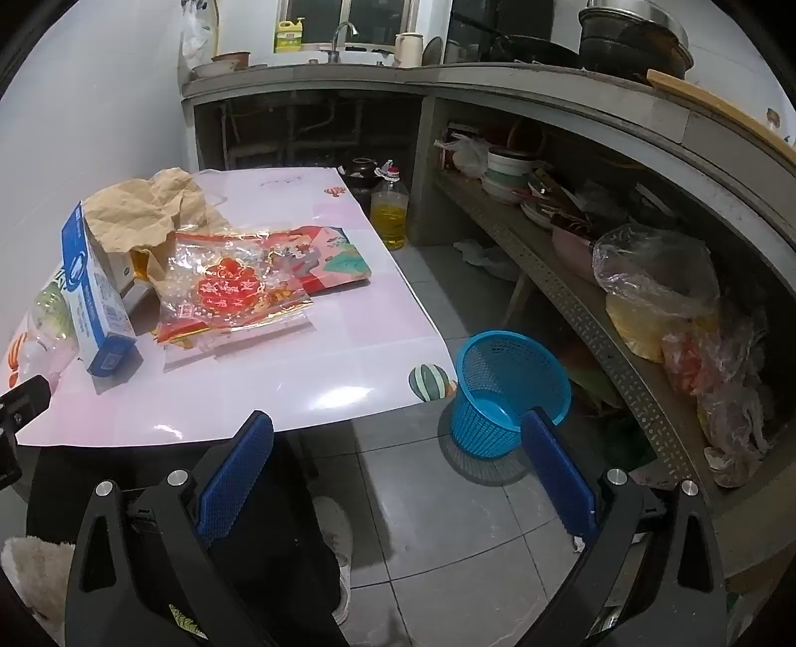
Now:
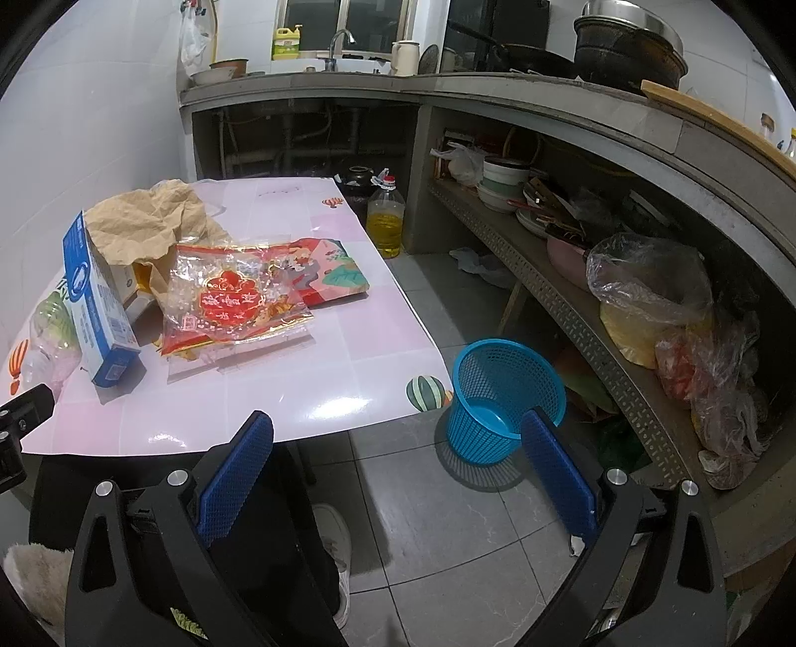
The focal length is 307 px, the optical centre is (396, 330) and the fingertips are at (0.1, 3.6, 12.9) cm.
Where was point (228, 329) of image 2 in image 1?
[225, 317]
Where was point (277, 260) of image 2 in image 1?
[277, 247]
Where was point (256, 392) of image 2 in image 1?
[254, 381]
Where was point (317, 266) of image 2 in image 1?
[318, 253]
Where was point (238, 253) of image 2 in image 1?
[237, 240]
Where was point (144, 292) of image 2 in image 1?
[141, 280]
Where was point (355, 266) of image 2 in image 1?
[357, 252]
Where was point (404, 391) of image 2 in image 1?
[406, 381]
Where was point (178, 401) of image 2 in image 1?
[175, 390]
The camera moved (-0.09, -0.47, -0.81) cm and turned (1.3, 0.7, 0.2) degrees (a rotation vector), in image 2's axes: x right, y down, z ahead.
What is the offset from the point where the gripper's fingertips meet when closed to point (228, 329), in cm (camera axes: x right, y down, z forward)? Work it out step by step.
Same point in image 1: (225, 317)
Lens distortion: too large to triangulate
Depth ≈ 22.4 cm
Right of the camera ≈ -13.8 cm
Down from the camera ≈ -0.1 cm
From the fingertips = (right, down, depth) - fingertips = (-13.8, -0.1, 22.4) - (0.1, 3.6, 12.9) = (-13.9, -3.7, 9.5) cm
Between the fingers? no
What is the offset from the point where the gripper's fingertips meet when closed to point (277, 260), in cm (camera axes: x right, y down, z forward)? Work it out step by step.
Same point in image 1: (277, 247)
Lens distortion: small
With the camera's turn undone = (277, 247) rotated by (-1.3, -0.7, -0.2) degrees = (273, 254)
Shift in y = 254 - 260 = -6 px, too small to triangulate
Depth ≈ 30.2 cm
Right of the camera ≈ -12.6 cm
Down from the camera ≈ -7.5 cm
From the fingertips = (right, down, depth) - fingertips = (-12.6, -7.5, 30.2) - (0.1, 3.6, 12.9) = (-12.7, -11.1, 17.3) cm
Between the fingers? no
